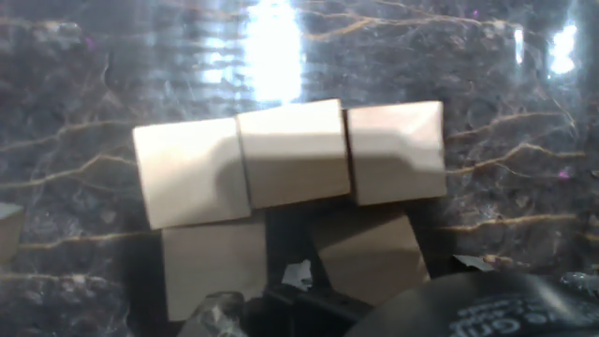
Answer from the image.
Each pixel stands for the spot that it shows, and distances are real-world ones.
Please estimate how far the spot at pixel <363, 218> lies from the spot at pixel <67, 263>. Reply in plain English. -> About 0.176 m apart.
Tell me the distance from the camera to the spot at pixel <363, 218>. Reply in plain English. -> Approximately 0.233 m.
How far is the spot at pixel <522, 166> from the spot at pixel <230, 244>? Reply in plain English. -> I get 0.192 m.
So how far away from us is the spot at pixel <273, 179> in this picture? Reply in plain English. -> 0.208 m, roughly.
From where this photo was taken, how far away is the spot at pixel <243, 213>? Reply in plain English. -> It's 0.209 m away.
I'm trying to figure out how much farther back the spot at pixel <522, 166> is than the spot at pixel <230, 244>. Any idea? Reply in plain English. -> 0.063 m farther.
